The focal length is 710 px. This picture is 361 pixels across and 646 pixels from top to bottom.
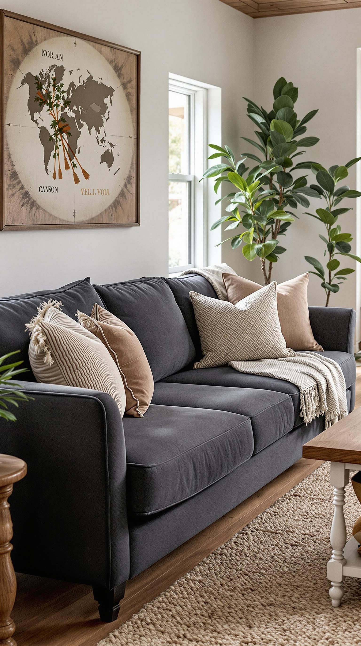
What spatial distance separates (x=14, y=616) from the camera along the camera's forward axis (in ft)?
6.87

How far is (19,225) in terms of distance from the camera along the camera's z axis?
3170 mm

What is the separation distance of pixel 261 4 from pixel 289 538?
414 centimetres

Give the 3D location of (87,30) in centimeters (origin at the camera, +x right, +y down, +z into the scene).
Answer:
(-47, -149, 362)

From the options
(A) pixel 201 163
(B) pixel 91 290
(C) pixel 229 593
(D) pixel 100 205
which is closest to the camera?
(C) pixel 229 593

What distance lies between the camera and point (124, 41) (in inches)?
155

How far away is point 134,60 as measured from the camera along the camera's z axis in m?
3.96

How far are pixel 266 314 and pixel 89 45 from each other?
5.32 ft

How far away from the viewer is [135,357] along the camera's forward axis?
2701 mm

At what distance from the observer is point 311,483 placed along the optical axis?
3.23 m

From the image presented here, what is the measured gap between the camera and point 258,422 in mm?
2777

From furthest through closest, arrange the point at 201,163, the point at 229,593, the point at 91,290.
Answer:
the point at 201,163 → the point at 91,290 → the point at 229,593

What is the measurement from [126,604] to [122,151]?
251 cm

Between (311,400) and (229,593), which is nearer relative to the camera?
(229,593)

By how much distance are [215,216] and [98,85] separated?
178 cm

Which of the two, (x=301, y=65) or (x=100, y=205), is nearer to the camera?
(x=100, y=205)

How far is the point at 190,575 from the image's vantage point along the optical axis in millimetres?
2336

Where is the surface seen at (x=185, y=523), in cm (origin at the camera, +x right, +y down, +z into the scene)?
(2, 66, 234)

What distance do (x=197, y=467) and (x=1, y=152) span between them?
162cm

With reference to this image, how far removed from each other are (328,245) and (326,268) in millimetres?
469

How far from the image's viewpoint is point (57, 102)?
337 cm

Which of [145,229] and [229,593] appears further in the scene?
[145,229]

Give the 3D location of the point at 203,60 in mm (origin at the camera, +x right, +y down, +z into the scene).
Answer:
(157, -1785, 4848)
